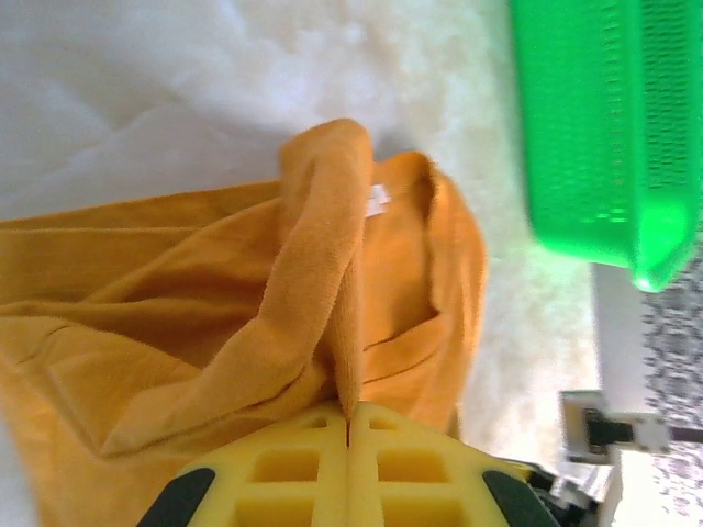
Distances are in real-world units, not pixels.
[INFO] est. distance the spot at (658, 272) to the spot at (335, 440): 408 millimetres
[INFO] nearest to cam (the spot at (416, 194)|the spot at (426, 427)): the spot at (426, 427)
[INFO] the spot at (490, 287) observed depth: 362 millimetres
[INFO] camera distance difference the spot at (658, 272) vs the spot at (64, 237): 222 millimetres
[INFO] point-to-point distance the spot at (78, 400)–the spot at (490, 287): 313 millimetres
